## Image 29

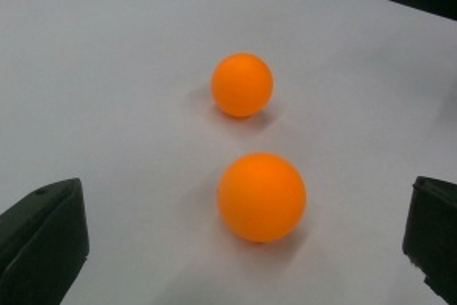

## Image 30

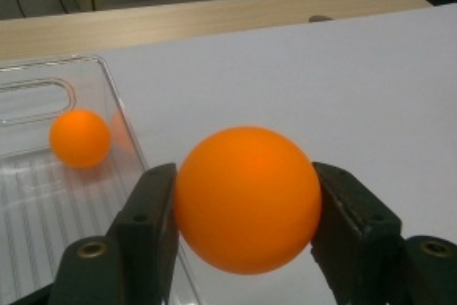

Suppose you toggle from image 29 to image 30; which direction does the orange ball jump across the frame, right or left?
left
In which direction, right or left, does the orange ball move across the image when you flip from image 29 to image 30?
left
